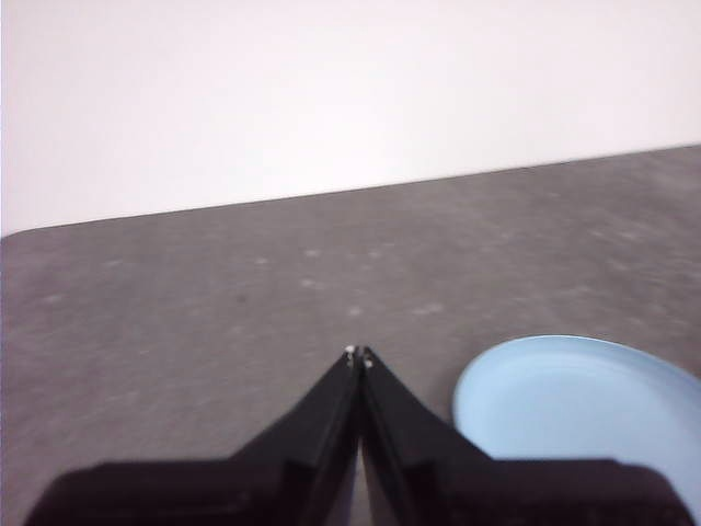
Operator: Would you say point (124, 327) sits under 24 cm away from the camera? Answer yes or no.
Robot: no
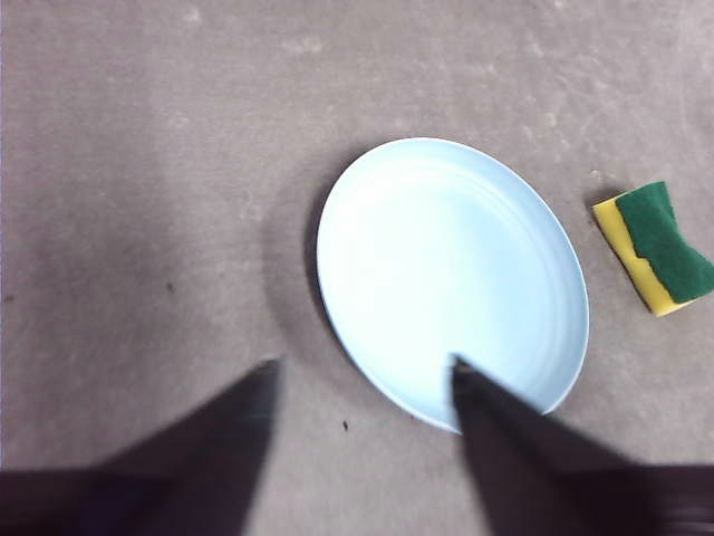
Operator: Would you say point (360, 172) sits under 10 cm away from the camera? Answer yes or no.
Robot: no
